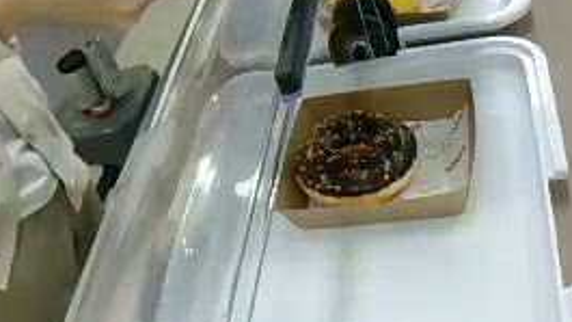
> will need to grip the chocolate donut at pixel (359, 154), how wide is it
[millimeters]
Approx. 91 mm.
